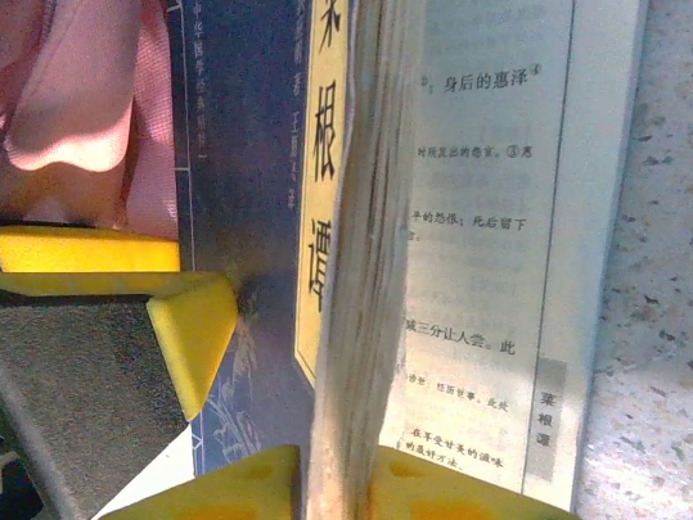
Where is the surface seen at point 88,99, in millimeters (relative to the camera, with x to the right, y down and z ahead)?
(-85, -53, 162)

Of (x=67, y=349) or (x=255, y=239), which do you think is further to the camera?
(x=255, y=239)

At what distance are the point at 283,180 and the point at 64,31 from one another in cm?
9.4

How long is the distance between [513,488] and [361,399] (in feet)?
0.248

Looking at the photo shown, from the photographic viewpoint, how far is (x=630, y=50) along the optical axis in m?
0.105

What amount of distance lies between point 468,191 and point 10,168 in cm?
14.9

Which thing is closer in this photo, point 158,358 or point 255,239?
point 158,358

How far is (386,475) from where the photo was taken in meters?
0.075

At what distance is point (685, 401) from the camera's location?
10.9cm

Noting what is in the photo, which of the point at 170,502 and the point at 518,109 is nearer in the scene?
the point at 170,502

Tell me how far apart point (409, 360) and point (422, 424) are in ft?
0.063

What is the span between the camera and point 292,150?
0.396 ft

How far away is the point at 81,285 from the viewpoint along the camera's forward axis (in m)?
0.114

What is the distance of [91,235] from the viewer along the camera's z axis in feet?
0.540

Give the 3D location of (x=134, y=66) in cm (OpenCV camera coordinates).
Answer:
(-6.8, -6.3, 16.1)

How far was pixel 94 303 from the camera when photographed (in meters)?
0.104

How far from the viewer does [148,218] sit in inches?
7.22

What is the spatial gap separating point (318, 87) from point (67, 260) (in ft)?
0.337

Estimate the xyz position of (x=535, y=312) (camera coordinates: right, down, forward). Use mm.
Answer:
(45, 13, 122)

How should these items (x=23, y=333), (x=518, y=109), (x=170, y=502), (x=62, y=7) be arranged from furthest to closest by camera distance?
1. (x=62, y=7)
2. (x=518, y=109)
3. (x=23, y=333)
4. (x=170, y=502)

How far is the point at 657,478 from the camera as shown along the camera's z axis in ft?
0.372

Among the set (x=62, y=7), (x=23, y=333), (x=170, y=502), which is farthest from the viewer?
(x=62, y=7)

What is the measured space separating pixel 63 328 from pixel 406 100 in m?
0.081
